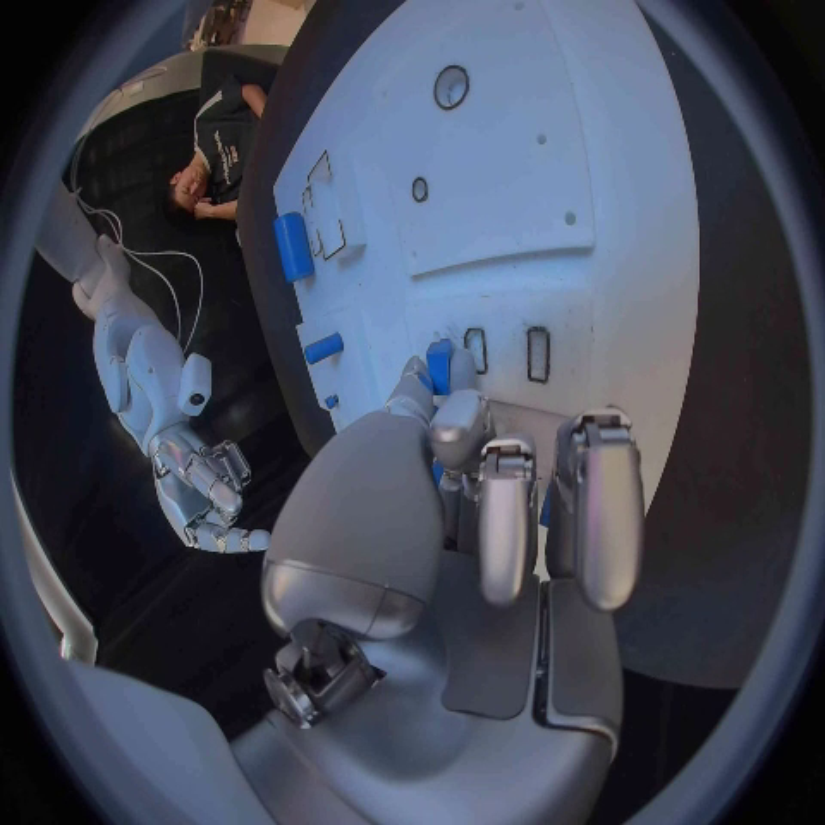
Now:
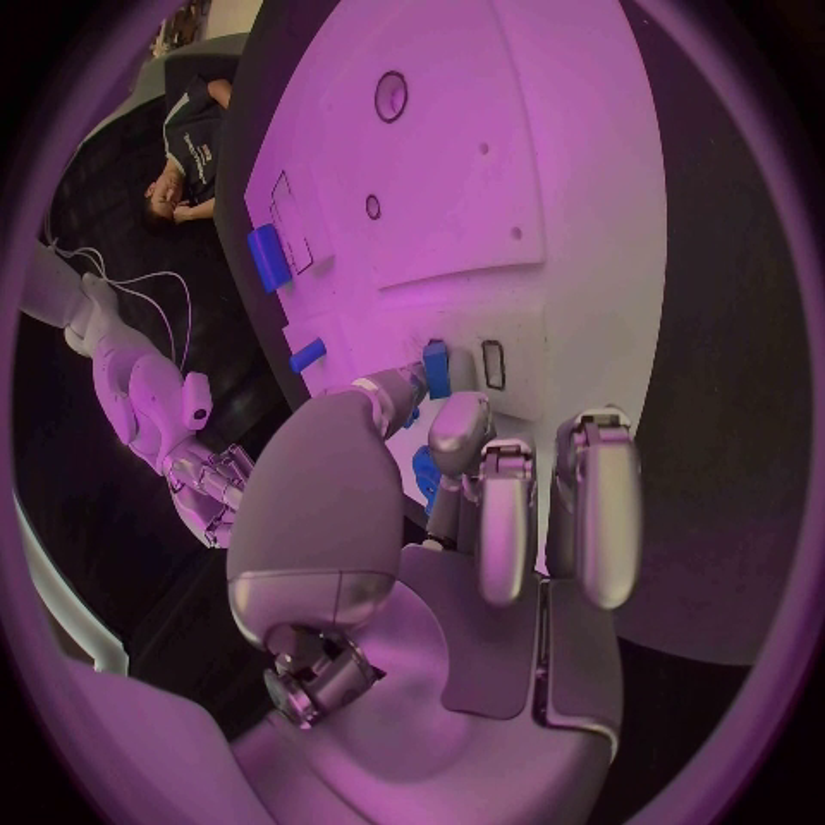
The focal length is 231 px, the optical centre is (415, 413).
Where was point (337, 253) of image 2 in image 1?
[369, 242]
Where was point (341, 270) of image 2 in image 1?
[372, 259]
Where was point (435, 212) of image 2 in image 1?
[488, 194]
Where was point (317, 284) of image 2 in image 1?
[341, 276]
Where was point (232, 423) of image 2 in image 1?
[228, 428]
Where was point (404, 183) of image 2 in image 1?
[456, 166]
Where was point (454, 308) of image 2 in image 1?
[499, 294]
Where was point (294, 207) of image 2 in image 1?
[332, 187]
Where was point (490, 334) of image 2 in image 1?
[537, 320]
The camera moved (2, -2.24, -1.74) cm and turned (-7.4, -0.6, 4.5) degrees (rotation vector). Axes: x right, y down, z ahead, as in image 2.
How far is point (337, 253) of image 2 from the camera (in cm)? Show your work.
In image 1: (369, 242)
Lens distortion: too large to triangulate
Depth ~ 16.5 cm
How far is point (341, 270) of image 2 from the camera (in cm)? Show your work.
In image 1: (372, 259)
Lens distortion: too large to triangulate
Depth ~ 17.3 cm
